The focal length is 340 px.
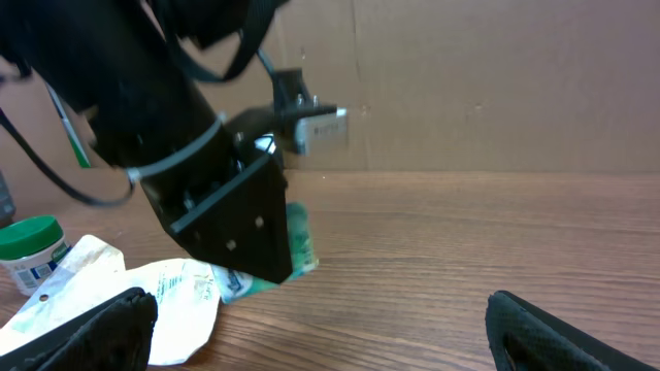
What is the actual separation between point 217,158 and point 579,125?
554 mm

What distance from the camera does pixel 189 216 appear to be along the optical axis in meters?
0.17

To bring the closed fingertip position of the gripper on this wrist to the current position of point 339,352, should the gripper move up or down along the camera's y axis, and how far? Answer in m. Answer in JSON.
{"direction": "down", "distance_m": 0.115}

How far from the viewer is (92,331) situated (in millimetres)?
70

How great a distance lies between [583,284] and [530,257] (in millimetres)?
55

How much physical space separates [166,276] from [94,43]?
261mm

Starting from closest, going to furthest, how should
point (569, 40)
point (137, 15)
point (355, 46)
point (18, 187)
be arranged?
point (137, 15) < point (569, 40) < point (355, 46) < point (18, 187)

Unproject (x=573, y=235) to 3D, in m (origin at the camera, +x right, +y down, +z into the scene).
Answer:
(0.295, 0.062, 0.396)

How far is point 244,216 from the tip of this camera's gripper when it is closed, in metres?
0.10

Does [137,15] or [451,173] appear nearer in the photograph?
[137,15]

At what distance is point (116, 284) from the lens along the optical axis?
33.6cm

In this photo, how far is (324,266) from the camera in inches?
16.04

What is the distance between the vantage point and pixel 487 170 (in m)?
0.58

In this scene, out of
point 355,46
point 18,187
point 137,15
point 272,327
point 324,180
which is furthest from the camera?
point 18,187

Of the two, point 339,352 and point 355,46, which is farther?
point 355,46

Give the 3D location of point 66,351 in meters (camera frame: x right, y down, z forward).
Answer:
(-0.050, 0.032, 0.064)

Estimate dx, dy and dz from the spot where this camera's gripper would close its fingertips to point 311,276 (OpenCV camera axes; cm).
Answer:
(-1.7, 7.4, 29.8)

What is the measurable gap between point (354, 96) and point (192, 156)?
471mm

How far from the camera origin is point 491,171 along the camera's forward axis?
0.58 metres

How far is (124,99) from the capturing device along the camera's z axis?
0.487 feet

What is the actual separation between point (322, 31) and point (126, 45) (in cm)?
48.0

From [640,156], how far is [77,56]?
0.67 metres

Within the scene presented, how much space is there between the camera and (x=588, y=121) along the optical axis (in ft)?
1.63

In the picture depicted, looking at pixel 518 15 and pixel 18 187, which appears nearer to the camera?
pixel 518 15

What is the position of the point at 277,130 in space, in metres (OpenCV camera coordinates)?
(-0.032, -0.035, 0.219)

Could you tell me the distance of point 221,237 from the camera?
6.99 inches

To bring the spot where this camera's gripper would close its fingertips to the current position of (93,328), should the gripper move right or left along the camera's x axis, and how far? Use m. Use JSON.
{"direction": "left", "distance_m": 0.049}
